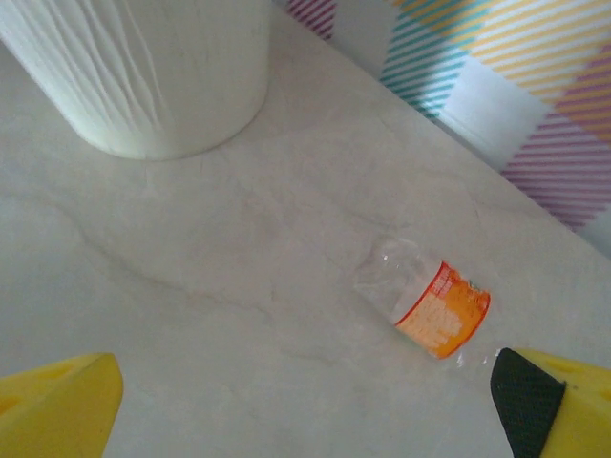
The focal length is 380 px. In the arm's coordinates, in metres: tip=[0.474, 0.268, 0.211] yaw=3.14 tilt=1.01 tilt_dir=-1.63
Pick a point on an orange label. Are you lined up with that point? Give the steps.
Orange label: pixel (431, 307)
Going straight down, the gripper lands at: (284, 428)
Offset right in the image ~ 0.094 m
Offset up in the image ~ 0.067 m
Image right, in the arm's axes = (cos(yaw), sin(yaw)) = (cos(3.14), sin(3.14)) = (-1.000, 0.002)
Image up, in the arm's axes = (-sin(yaw), cos(yaw)) = (-0.002, -1.000)
Move = offset right * image right + offset up * image up = 0.094 * (-1.000, 0.002) + 0.067 * (-0.002, -1.000) = (-0.094, -0.067) m
Goal = tip + move = (0.474, 0.268) + (-0.094, -0.067) = (0.380, 0.201) m
Length of the move = sqrt((-0.094)**2 + (-0.067)**2) = 0.115 m
Lined up (within 0.02 m)? 0.115 >= 0.02, so no
